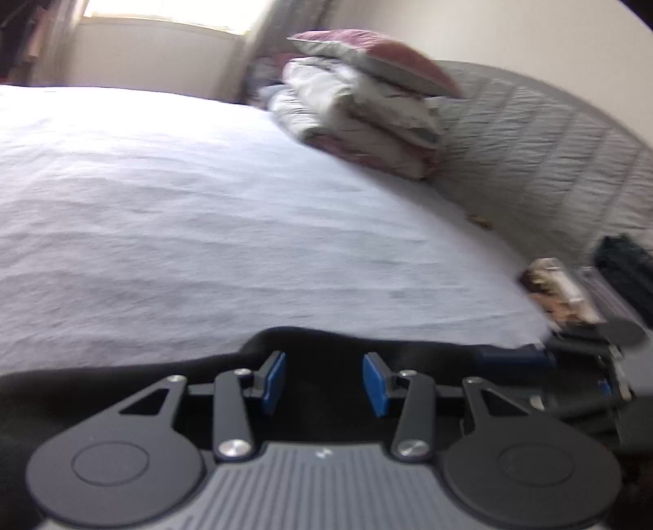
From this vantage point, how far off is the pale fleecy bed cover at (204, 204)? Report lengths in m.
It's about 0.314 meters away.
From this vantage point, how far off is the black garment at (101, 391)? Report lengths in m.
It's about 0.101 meters away.
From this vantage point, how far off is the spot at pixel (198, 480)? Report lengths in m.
It's about 0.048 meters away.
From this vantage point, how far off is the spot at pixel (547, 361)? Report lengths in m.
It's about 0.161 meters away.
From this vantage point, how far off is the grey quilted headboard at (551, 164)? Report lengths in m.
It's about 0.737 meters away.
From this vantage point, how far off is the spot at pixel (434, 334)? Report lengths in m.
It's about 0.282 meters away.
